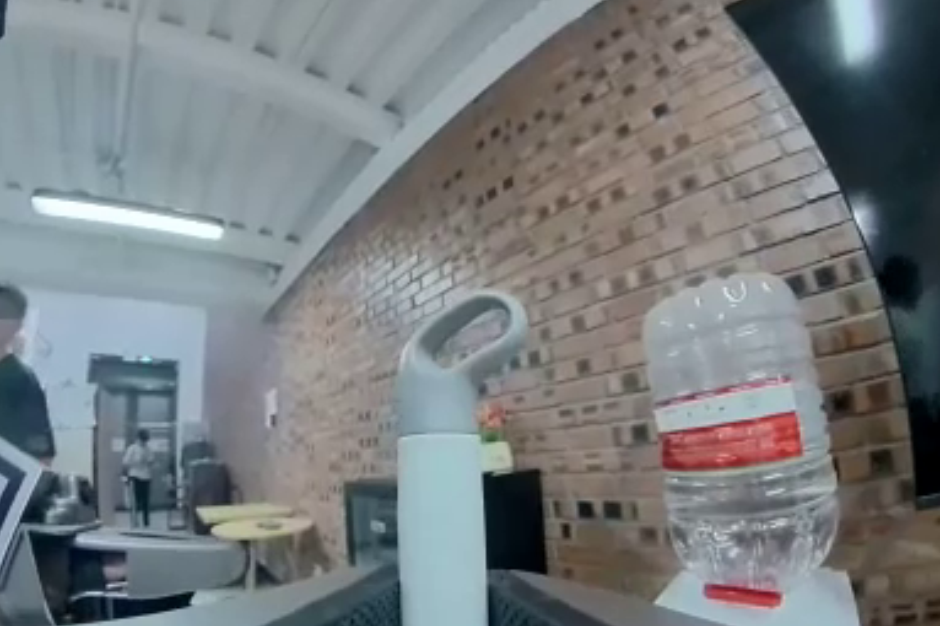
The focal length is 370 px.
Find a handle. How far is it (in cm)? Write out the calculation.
Pixel: (438, 401)
Opposite edges: (410, 341), (482, 380)
Span in the image = √((482 − 410)² + (380 − 341)²) = 82 px
Actual span ≈ 2.0 cm
Depth = focal length × actual span ÷ span in the image = 370 × 2.0 ÷ 82 = 9.0 cm
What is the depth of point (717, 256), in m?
0.725
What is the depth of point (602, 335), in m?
0.934
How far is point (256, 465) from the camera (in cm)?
337.5
